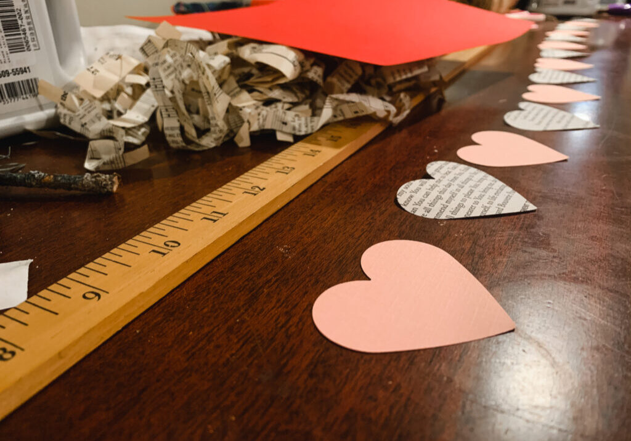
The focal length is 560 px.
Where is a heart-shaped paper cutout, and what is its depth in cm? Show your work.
Location: (408, 303)
Edges: (313, 305), (495, 301)
Apparent size = sqrt((495 - 313)^2 + (305 - 301)^2) = 182 px
True size ≈ 3.9 cm
Depth = focal length * true size / apparent size = 560 * 3.9 / 182 = 12.0 cm
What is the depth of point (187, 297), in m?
0.126
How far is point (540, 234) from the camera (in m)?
0.146
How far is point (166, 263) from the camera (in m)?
0.130
